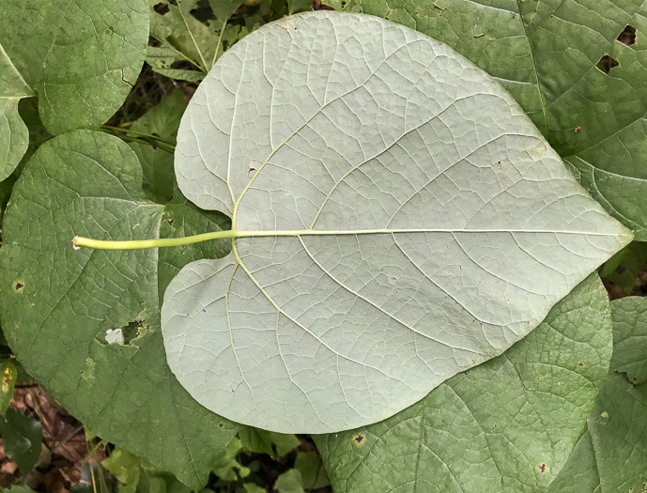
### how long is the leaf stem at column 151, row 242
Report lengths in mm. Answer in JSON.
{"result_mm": 54}

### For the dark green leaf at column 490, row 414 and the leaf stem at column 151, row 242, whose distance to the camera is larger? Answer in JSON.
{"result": "dark green leaf"}

